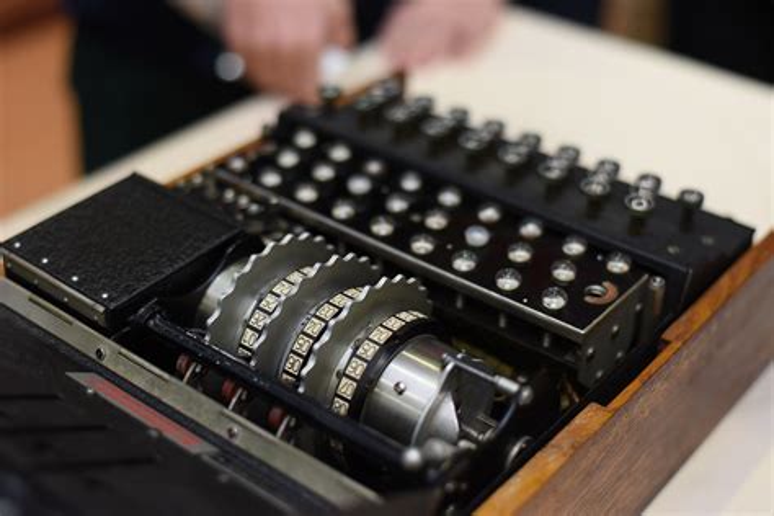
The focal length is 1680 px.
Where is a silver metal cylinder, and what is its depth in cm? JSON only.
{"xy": [413, 395], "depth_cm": 105.5}
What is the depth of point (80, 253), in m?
1.138
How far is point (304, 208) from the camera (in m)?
1.253
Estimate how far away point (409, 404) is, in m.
1.055
